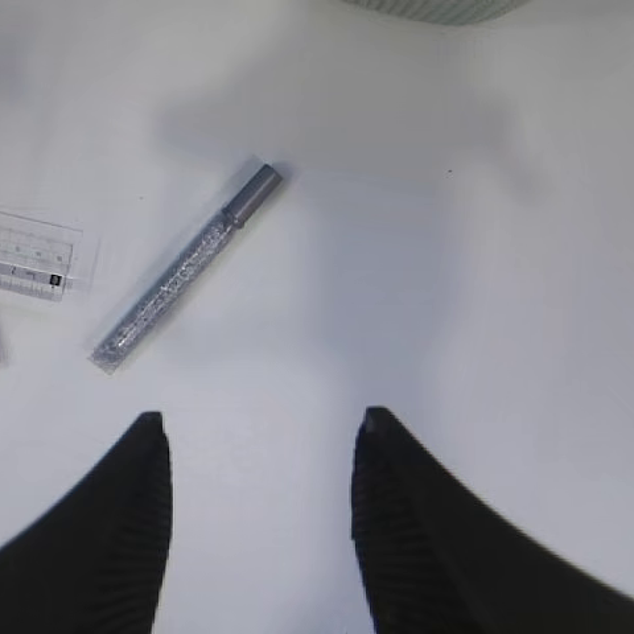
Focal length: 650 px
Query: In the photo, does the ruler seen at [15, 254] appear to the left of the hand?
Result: yes
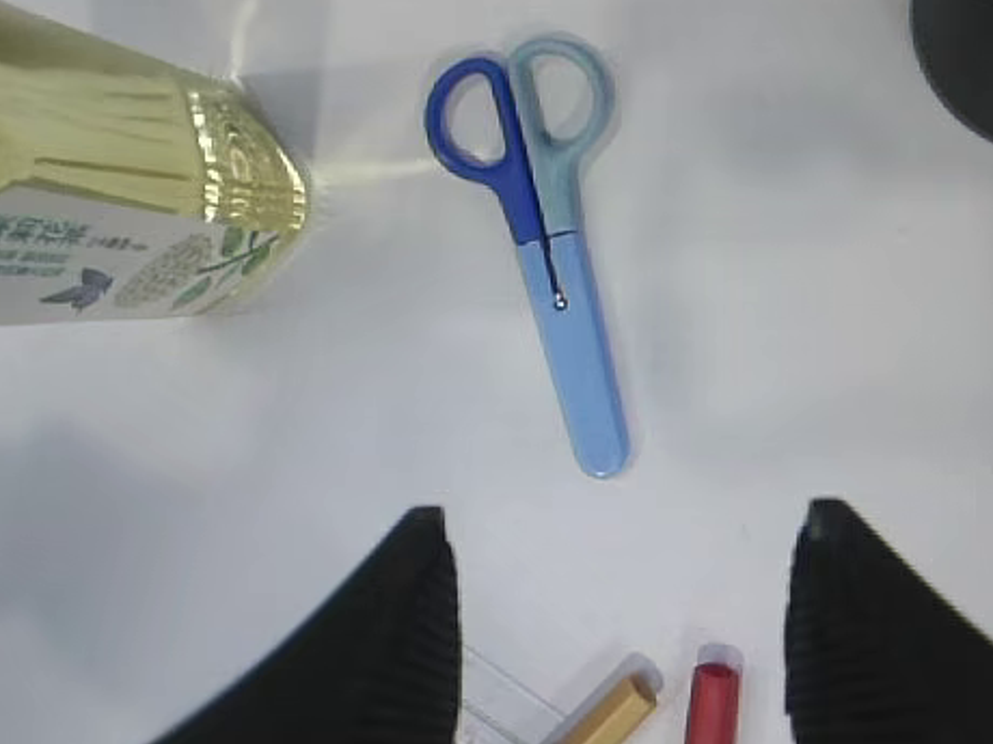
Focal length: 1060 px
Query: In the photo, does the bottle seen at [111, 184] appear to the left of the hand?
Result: yes
